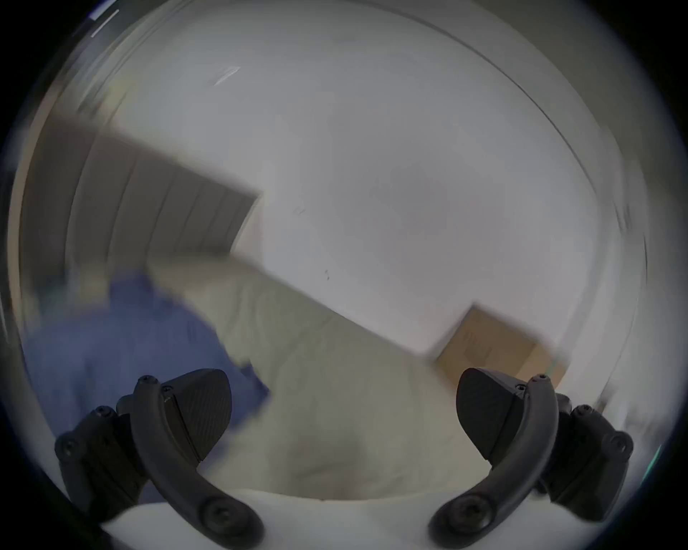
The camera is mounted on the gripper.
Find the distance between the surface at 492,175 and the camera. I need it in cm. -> approximately 101.1 centimetres
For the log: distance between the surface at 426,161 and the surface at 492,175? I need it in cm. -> approximately 49.4 centimetres
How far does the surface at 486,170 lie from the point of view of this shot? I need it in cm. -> approximately 100.9 centimetres
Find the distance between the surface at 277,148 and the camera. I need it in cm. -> approximately 104.5 centimetres
